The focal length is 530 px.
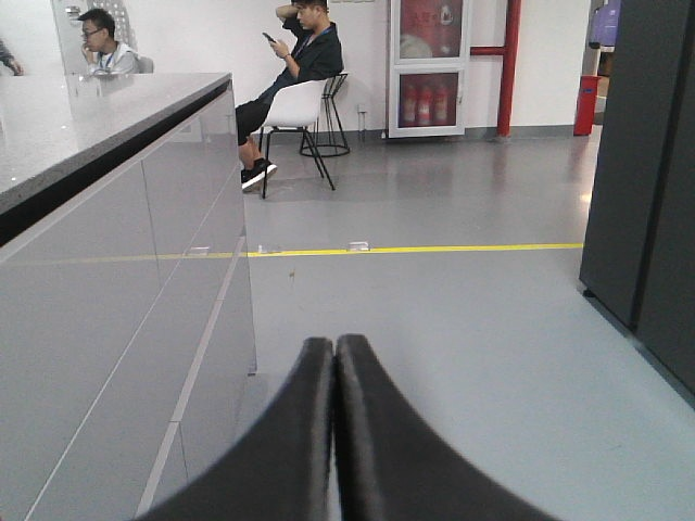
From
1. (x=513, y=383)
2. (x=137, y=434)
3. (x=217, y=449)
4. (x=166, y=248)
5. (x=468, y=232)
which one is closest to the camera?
(x=137, y=434)

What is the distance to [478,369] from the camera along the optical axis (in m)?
1.72

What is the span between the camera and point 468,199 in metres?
3.39

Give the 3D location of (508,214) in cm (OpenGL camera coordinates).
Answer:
(100.8, 12.4, -310.7)

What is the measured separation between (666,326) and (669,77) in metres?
0.74

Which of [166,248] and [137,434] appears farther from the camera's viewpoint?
[166,248]

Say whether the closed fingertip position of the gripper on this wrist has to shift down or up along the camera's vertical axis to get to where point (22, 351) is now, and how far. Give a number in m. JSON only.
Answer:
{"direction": "down", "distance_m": 0.057}

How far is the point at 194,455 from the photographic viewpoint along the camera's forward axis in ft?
3.01

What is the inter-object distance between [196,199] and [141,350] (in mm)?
356

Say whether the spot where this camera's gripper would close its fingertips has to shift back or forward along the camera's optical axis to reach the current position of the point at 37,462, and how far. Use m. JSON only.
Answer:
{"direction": "forward", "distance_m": 0.305}

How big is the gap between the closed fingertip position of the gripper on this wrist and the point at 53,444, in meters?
0.43

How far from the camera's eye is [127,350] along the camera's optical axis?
62.5cm

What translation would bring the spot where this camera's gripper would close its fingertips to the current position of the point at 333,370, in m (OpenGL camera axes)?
(0.000, 0.005, 0.022)

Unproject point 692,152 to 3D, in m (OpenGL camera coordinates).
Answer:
(0.988, 0.230, -1.492)

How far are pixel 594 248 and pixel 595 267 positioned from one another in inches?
2.92

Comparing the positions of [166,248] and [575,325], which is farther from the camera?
[575,325]

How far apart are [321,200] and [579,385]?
6.952ft

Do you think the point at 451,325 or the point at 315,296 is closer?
the point at 451,325

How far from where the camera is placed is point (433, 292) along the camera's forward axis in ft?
7.27

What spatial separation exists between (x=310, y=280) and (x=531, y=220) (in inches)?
55.20

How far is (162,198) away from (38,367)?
0.38 m

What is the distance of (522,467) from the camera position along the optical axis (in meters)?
1.34

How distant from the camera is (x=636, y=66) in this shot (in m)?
1.73

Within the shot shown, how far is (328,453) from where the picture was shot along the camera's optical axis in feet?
0.25

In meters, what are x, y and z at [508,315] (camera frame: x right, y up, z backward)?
(0.658, -0.300, -2.030)

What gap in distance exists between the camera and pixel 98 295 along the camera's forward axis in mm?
549

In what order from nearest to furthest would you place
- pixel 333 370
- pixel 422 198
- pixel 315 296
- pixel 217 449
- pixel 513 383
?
1. pixel 333 370
2. pixel 217 449
3. pixel 513 383
4. pixel 315 296
5. pixel 422 198
